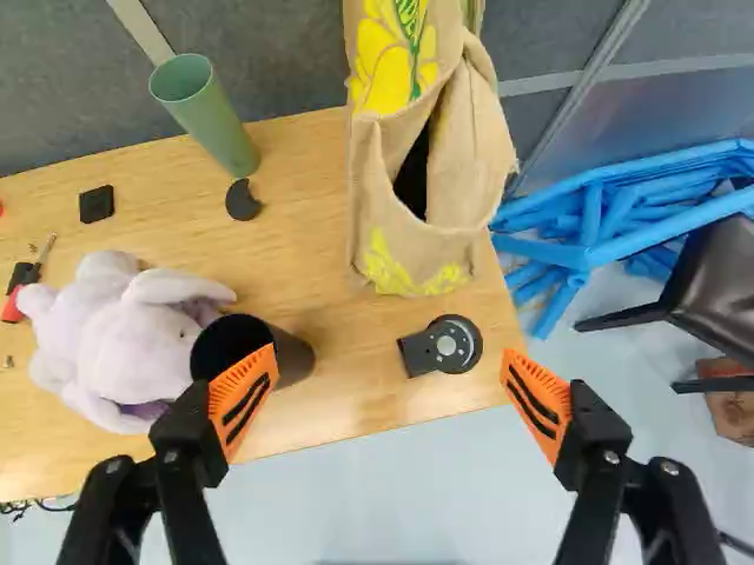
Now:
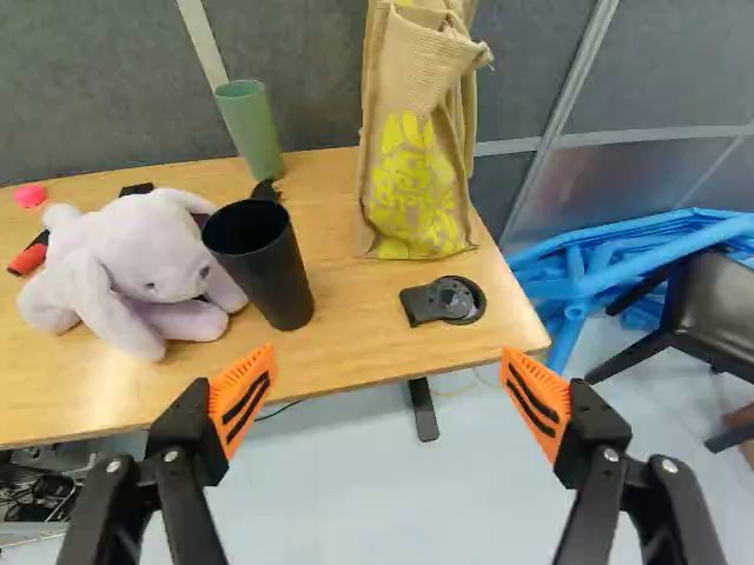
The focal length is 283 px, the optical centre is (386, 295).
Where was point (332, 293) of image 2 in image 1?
[329, 339]
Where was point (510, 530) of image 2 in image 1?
[489, 450]
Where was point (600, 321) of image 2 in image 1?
[605, 267]
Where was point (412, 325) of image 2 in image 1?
[409, 377]
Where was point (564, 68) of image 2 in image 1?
out of view
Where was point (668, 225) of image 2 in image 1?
[705, 159]
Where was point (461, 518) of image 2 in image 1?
[450, 441]
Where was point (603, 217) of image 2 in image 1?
[637, 151]
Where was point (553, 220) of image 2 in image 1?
[577, 159]
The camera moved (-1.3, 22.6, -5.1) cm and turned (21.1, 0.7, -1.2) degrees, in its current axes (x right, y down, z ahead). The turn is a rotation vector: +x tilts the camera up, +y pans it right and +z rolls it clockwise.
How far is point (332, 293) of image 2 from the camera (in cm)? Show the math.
Same point in image 1: (329, 339)
Lens distortion: small
With the camera's turn undone = (329, 339) rotated by (-21.1, -0.7, 1.2) degrees = (315, 457)
Shift in y = 457 − 293 = 164 px
Pixels from centre = 457 − 295 = 162 px
Depth = (focal length × move down − pixels from centre × move ahead) / shift = (283 × 22.6 − 162 × (-5.1)) / 164 = (6395.8 − (-826.2)) / 164 = 7222 / 164 = 44.0 cm
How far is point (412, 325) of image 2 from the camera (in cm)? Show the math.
Same point in image 1: (409, 377)
Lens distortion: small
With the camera's turn undone = (409, 377) rotated by (-21.1, -0.7, 1.2) degrees = (407, 511)
Shift in y = 511 − 325 = 186 px
Pixels from centre = 511 − 295 = 216 px
Depth = (focal length × move down − pixels from centre × move ahead) / shift = (283 × 22.6 − 216 × (-5.1)) / 186 = (6395.8 − (-1101.6)) / 186 = 7497.4 / 186 = 40.3 cm
